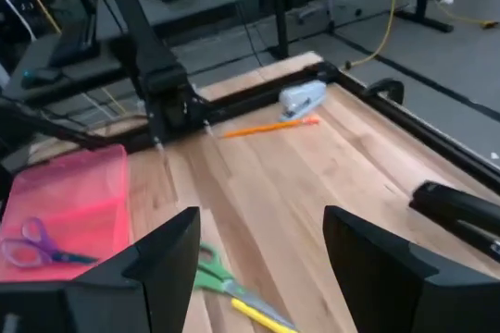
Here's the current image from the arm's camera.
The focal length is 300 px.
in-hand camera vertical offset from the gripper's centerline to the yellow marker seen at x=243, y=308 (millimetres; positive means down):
+222
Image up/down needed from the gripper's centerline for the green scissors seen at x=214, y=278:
down
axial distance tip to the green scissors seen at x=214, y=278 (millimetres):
211
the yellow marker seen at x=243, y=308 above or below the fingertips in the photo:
below
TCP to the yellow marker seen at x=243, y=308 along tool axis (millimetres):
172
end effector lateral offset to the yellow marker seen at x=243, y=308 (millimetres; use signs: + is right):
-3
